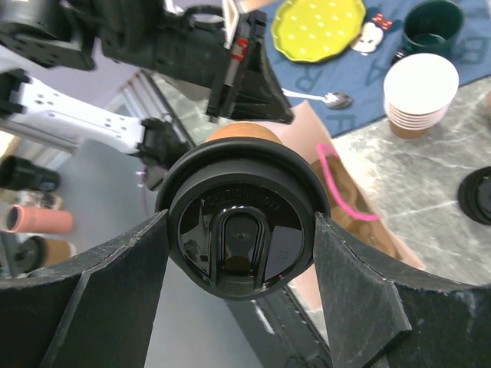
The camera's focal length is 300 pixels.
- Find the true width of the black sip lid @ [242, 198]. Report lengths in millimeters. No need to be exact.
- Just about 80 mm.
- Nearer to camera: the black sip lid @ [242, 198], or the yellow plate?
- The black sip lid is nearer.
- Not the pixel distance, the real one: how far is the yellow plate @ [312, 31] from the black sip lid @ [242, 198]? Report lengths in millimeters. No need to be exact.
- I'd say 631 mm.
